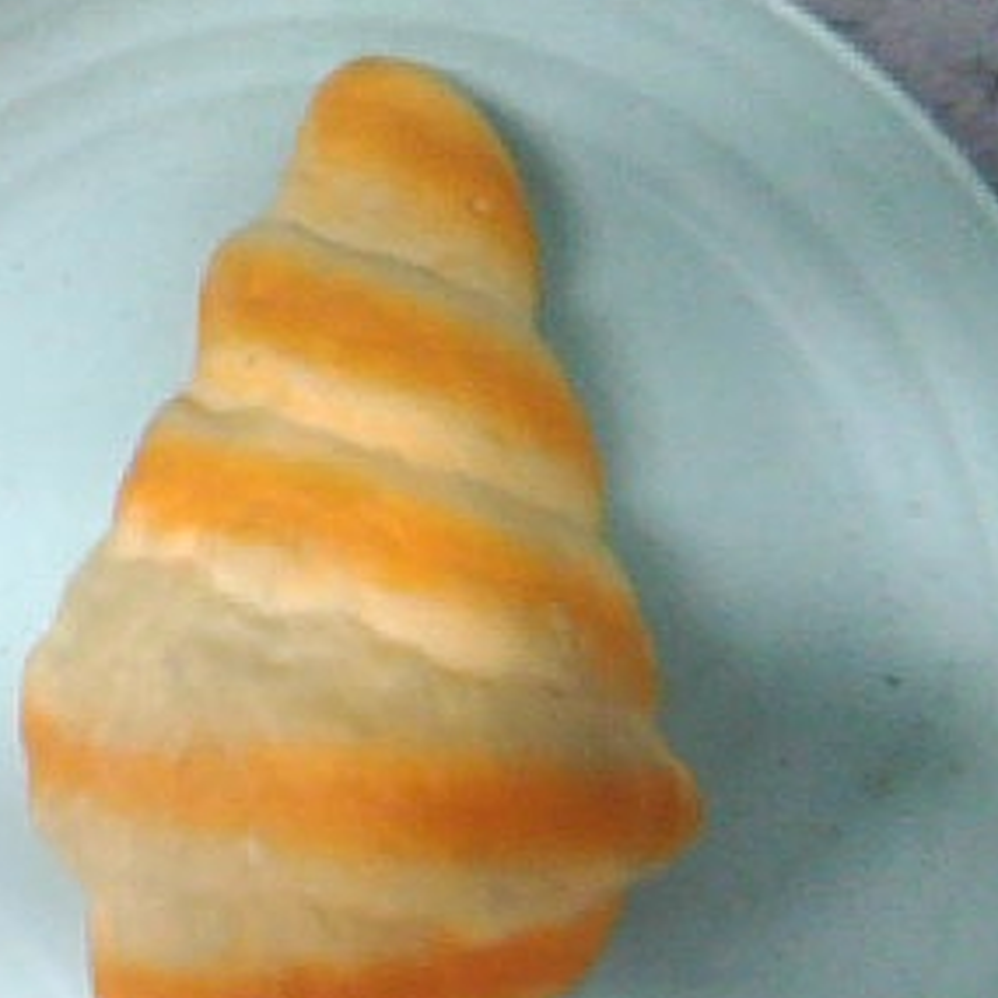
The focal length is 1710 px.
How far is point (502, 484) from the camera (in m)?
0.208
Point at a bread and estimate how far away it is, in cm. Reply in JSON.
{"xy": [355, 772], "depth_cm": 19.0}
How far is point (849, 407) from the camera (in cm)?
24.0
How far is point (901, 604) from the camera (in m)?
0.242
